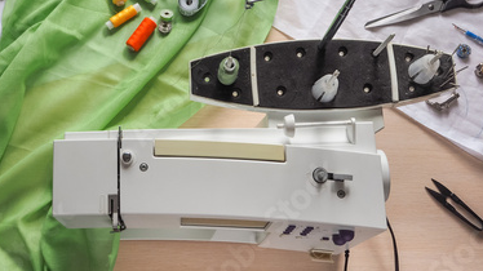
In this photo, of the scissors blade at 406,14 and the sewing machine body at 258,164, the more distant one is the scissors blade.
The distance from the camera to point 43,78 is 1050 millimeters.
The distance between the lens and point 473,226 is 1032 millimeters.
